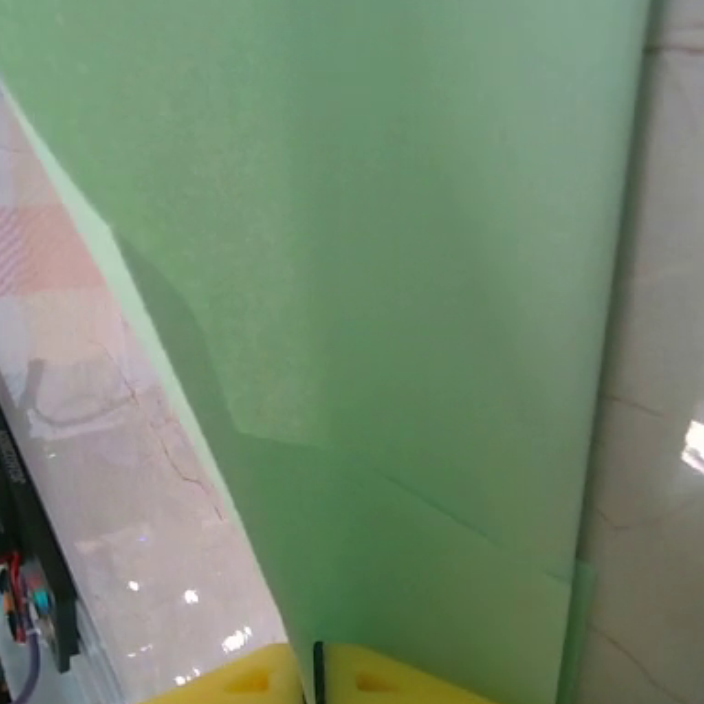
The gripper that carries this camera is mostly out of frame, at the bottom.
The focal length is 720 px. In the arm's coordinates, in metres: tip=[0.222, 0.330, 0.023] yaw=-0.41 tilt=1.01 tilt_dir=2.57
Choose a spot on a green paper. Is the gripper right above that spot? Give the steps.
Green paper: at (422, 244)
Going straight down, the gripper lands at: (403, 644)
Gap right in the image: about 0.009 m
Gap up in the image: about 0.055 m
Image right, in the arm's axes = (cos(yaw), sin(yaw)) = (cos(-0.41), sin(-0.41)) = (0.917, -0.399)
Image up, in the arm's axes = (-sin(yaw), cos(yaw)) = (0.399, 0.917)
Move = gap right * image right + gap up * image up = 0.009 * (0.917, -0.399) + 0.055 * (0.399, 0.917) = (0.030, 0.047) m
Target = tip + move = (0.222, 0.330) + (0.030, 0.047) = (0.252, 0.377) m
Length of the move = sqrt(0.030^2 + 0.047^2) = 0.056 m
Lined up (within 0.02 m)? 0.056 >= 0.02, so no
